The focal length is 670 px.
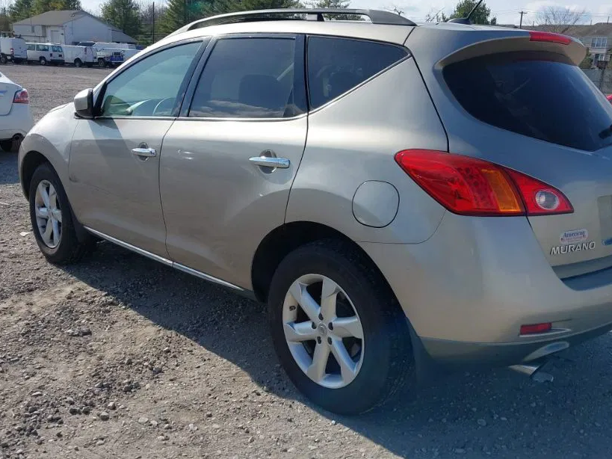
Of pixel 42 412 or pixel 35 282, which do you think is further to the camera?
pixel 35 282

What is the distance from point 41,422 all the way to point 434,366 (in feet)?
6.01

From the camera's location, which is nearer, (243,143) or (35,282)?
(243,143)

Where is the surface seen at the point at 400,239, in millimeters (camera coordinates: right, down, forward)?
(385, 41, 2715)

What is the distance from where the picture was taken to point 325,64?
3.31 m

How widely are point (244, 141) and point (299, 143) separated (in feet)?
1.24

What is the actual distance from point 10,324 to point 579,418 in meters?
3.32

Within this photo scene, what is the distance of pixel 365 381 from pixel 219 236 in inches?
45.5

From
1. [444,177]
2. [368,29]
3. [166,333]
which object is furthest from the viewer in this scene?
[166,333]

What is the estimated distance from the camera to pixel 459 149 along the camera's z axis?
2.67m

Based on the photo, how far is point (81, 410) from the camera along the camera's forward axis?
3.28 m

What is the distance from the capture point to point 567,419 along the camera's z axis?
320 cm

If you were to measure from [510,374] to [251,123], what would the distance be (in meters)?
1.95

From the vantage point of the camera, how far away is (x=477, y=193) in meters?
2.60

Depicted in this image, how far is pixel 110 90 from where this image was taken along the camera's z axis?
4.64 metres

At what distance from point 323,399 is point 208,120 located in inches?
64.4

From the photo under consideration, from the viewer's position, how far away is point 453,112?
2.76 meters

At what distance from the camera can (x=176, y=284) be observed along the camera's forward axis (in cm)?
492

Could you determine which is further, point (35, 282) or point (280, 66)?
point (35, 282)

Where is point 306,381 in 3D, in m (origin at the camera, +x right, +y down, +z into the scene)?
(0.00, 0.75, 3.29)

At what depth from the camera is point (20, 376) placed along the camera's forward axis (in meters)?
3.59

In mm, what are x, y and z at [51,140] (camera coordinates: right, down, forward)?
(-1859, -650, 4987)

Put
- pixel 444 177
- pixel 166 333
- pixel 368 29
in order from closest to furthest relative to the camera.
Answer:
pixel 444 177
pixel 368 29
pixel 166 333
